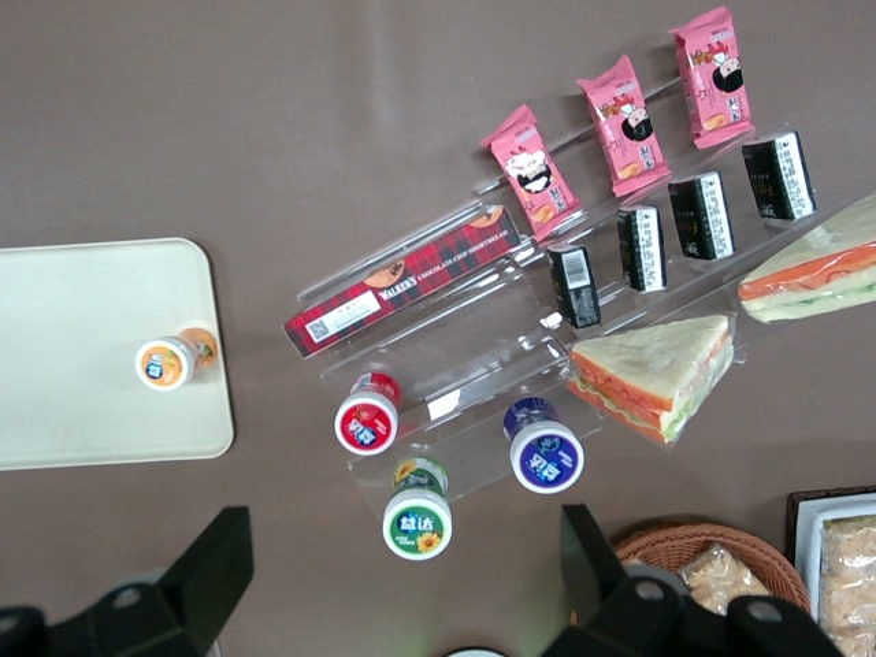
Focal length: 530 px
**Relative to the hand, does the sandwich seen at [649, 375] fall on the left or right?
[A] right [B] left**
[A]

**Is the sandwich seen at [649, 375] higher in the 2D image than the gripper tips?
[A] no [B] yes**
[B]

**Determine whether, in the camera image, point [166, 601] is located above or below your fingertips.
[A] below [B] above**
[A]

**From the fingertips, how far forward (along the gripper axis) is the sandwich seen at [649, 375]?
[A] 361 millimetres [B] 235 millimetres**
[B]

